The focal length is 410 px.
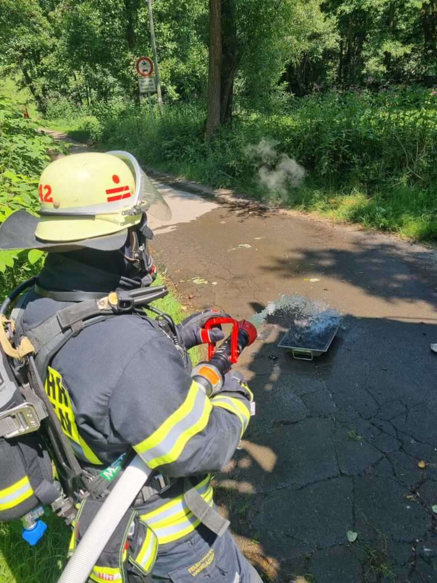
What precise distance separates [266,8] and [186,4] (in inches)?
372

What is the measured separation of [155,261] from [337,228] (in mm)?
3178

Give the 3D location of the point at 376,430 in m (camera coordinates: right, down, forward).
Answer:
(1.18, 1.03, 3.09)

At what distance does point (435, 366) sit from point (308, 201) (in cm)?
509

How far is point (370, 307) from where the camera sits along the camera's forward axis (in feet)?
15.4

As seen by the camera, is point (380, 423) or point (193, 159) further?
point (193, 159)

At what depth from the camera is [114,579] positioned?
1304 millimetres

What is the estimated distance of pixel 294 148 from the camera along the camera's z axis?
28.7 ft

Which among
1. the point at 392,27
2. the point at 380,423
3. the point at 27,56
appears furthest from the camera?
the point at 27,56

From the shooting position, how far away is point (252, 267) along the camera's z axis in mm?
5945

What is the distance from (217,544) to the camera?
155 cm

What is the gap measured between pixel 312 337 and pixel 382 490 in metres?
1.74

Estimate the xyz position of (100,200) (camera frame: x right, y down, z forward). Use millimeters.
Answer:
(-399, -307, 1402)

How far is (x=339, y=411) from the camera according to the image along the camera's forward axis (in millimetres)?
3307

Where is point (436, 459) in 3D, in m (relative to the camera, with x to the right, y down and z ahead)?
(1.48, 1.14, 2.81)

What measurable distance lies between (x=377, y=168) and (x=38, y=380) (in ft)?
25.0

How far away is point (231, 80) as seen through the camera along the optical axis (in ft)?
36.7

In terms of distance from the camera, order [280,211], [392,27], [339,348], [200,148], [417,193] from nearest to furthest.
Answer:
[339,348] → [417,193] → [280,211] → [200,148] → [392,27]

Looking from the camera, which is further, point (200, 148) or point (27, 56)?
point (27, 56)

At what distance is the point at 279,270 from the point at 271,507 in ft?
11.8

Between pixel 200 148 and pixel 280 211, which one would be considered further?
pixel 200 148

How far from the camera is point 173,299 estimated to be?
5.12m

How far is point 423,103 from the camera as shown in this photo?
7172 millimetres
